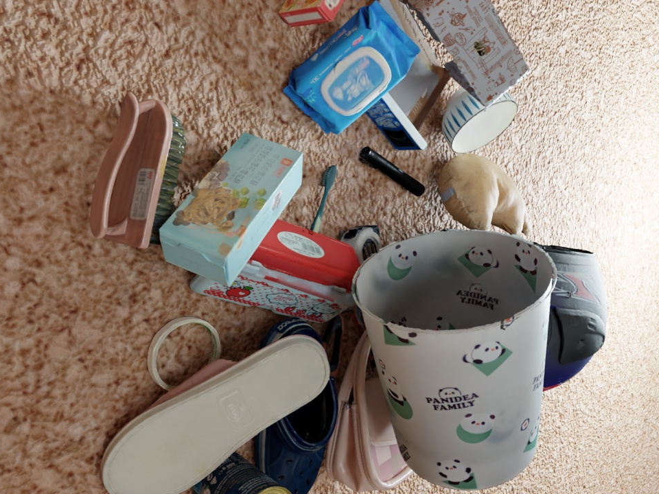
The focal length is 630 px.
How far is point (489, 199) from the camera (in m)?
0.96
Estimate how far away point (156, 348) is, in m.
0.70
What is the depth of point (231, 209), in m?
0.63
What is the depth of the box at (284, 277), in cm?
75.6
